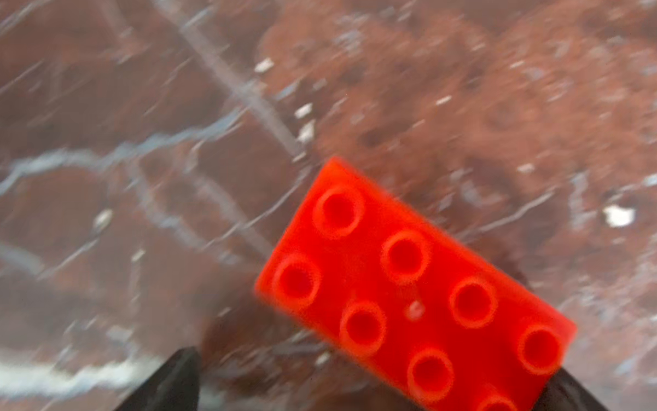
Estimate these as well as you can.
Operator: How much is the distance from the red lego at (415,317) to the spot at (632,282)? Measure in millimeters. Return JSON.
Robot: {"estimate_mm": 64}
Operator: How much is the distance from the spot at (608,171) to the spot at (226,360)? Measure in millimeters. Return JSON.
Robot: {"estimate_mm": 112}
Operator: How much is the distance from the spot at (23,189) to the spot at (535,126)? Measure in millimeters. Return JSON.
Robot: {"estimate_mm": 138}
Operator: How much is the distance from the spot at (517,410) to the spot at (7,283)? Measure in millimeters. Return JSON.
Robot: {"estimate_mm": 131}
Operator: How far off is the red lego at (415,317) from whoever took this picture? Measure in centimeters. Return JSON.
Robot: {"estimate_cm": 8}
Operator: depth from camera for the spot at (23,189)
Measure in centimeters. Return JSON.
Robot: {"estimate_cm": 11}
